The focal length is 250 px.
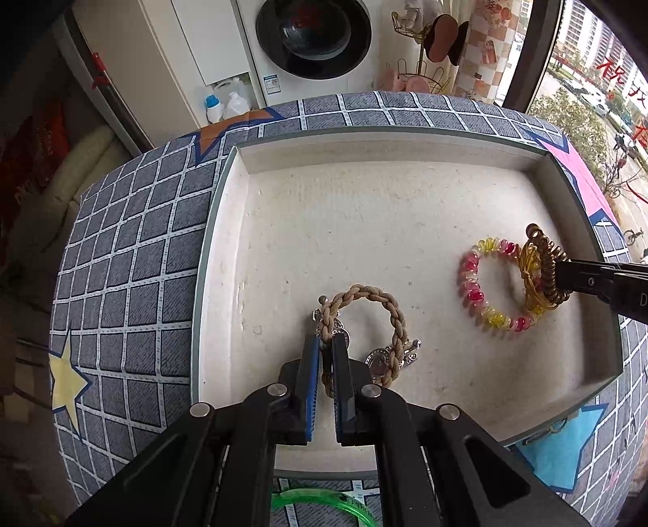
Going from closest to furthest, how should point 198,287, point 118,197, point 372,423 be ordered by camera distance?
point 372,423
point 198,287
point 118,197

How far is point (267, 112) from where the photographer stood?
220 millimetres

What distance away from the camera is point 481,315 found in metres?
0.129

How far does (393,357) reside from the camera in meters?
0.122

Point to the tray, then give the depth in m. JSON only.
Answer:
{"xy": [221, 251], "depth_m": 0.146}

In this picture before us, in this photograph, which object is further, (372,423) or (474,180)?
(474,180)

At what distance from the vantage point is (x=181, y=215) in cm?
18.7

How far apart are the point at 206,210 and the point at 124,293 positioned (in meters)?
0.106

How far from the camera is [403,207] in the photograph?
16.4cm

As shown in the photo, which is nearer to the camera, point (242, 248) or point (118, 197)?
point (242, 248)

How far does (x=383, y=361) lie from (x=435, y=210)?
0.110m

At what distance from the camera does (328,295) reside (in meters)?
0.146

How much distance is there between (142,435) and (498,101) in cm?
144.1

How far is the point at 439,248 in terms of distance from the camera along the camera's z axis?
0.492 feet

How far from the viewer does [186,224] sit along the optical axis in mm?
182

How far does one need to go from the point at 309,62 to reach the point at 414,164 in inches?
40.58

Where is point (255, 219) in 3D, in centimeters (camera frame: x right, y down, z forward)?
(-5.1, -4.2, 17.2)

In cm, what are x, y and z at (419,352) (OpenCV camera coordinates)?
(5.2, 4.2, 12.9)
